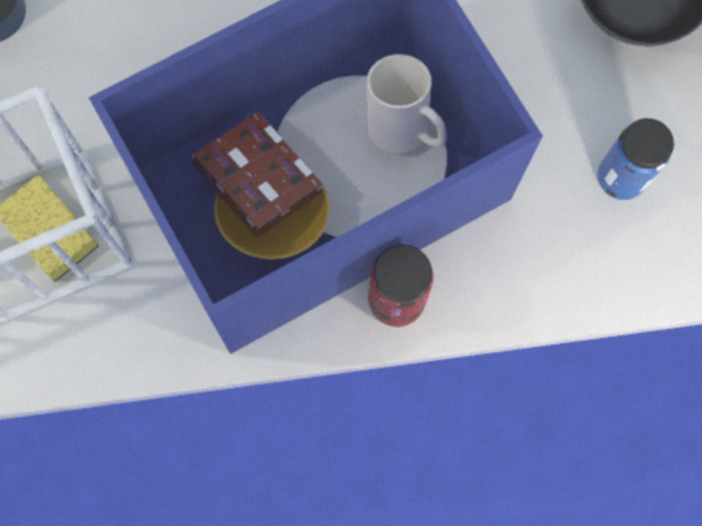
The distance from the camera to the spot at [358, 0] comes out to 1.3 metres.
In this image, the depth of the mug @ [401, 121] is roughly 1.3 metres.
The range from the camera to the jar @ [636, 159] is 1.2 metres.
